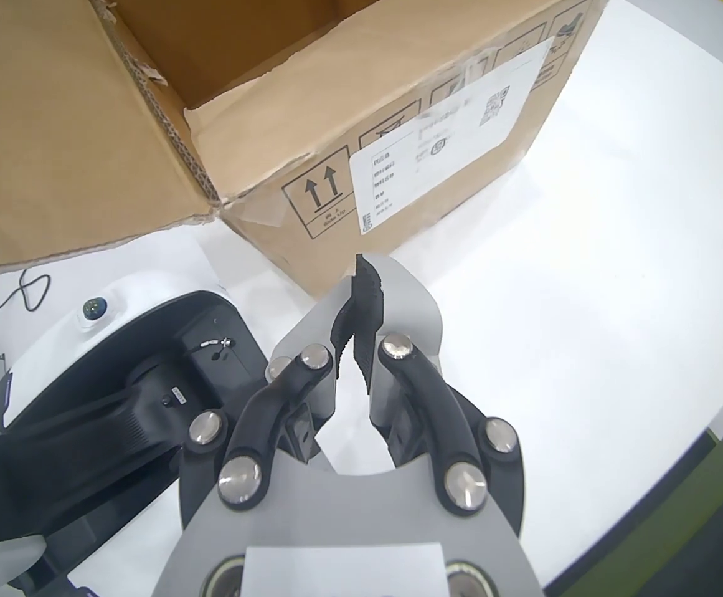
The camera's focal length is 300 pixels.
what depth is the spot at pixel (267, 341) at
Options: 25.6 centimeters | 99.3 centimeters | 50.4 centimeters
25.6 centimeters
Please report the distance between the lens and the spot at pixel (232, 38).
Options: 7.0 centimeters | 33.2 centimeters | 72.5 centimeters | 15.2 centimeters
33.2 centimeters
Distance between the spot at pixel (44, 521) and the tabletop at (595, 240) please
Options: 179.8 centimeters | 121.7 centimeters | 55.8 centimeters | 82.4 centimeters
82.4 centimeters
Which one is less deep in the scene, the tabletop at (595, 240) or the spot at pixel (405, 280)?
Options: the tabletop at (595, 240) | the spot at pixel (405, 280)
the spot at pixel (405, 280)
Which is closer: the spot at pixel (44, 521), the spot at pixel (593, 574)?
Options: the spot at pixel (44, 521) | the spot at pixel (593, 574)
the spot at pixel (593, 574)
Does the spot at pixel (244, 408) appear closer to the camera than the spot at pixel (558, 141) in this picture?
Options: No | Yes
Yes
